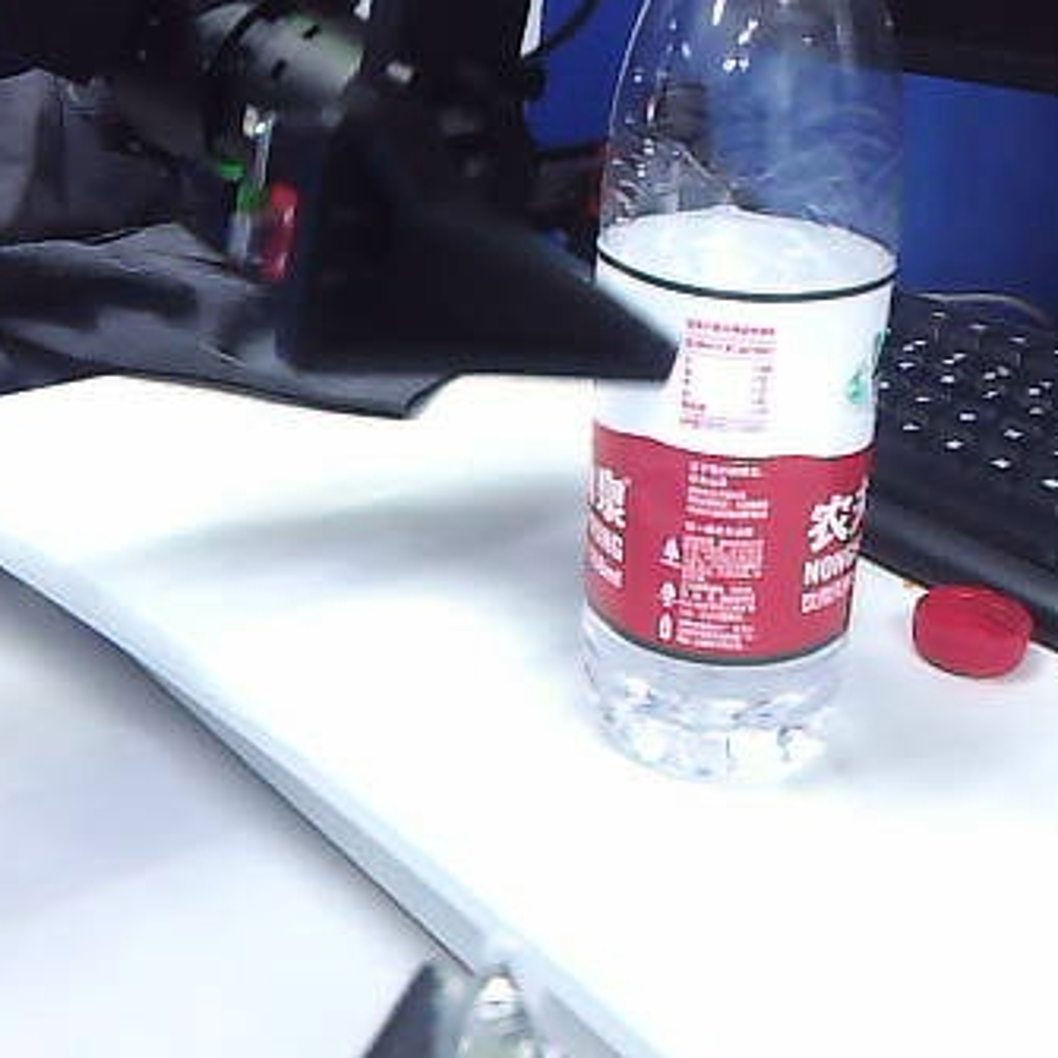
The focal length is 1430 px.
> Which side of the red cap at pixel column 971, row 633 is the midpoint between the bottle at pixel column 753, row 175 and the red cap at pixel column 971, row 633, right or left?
left
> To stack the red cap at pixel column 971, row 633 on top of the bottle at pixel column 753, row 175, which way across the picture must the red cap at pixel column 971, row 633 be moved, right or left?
left
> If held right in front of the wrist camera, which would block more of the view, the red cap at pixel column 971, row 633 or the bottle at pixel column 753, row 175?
the bottle
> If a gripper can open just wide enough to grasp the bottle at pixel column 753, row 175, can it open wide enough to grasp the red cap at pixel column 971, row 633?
yes
